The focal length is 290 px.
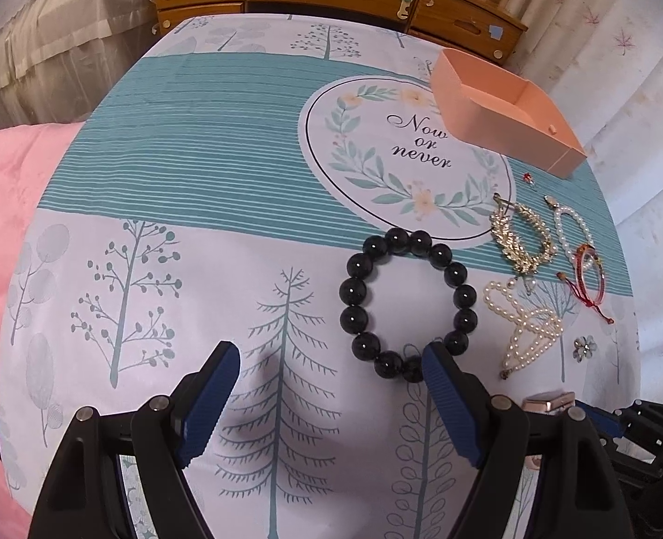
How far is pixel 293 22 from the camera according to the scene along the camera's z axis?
11.46 inches

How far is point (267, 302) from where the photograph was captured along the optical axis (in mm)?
154

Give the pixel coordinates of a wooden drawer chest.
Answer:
(330, 3)

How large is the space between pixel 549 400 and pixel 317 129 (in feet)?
0.92

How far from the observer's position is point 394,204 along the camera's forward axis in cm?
19.1

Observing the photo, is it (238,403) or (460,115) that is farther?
(460,115)

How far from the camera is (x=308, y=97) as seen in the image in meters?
0.22

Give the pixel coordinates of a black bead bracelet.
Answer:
(407, 304)

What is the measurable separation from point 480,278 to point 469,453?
141 mm

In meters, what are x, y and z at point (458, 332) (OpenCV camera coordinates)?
(0.074, 0.037, 0.153)

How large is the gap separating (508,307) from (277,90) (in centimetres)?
26.2

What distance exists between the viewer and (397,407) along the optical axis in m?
0.14

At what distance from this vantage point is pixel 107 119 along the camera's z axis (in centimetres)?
18.7

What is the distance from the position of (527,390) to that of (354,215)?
0.18 meters

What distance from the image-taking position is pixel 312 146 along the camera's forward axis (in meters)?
0.20

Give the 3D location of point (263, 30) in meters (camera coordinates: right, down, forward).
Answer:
(-0.090, -0.315, 0.273)

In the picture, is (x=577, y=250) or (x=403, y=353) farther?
(x=577, y=250)

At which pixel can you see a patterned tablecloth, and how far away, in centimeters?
(176, 167), 17.7 centimeters

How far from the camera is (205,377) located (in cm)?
8.7

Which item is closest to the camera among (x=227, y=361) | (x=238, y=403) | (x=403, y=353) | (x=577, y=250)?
(x=227, y=361)
